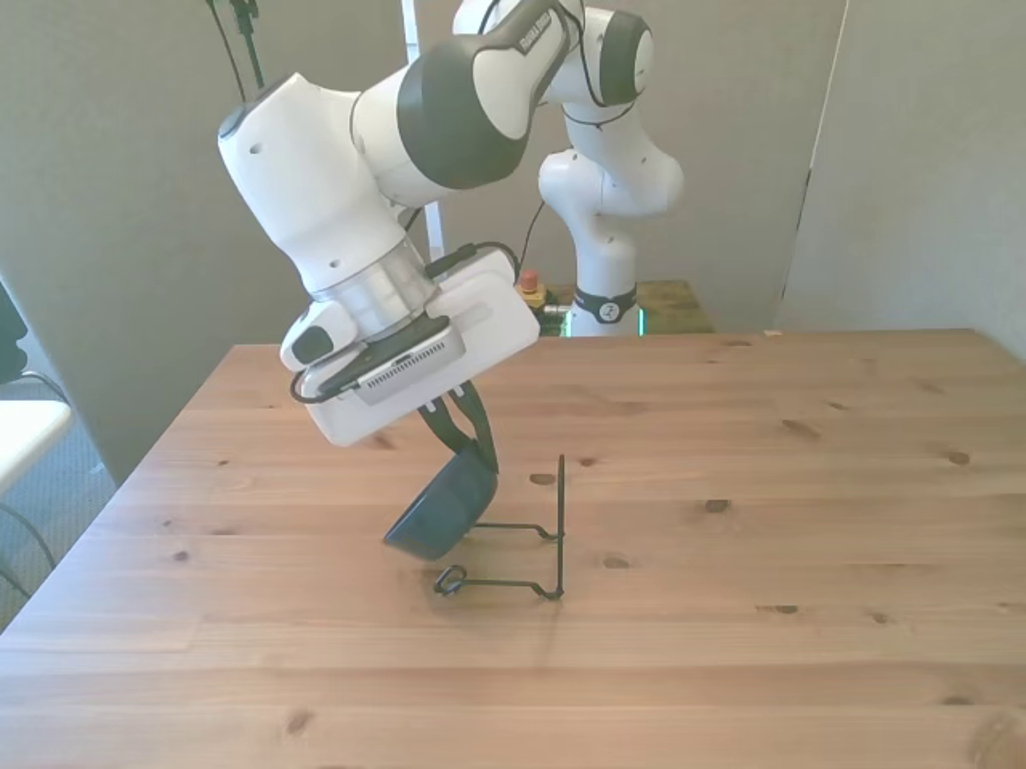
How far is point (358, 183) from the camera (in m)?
0.437
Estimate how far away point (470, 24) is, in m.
0.585
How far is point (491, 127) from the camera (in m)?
0.423
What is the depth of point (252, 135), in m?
0.403
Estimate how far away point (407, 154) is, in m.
0.443
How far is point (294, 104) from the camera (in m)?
0.410
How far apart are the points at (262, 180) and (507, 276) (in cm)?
19.1
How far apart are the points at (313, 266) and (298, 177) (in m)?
0.063
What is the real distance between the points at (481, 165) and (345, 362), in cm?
18.2
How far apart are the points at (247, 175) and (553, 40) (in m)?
0.288
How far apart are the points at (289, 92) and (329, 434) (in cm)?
25.7
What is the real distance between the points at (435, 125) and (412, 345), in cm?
16.8
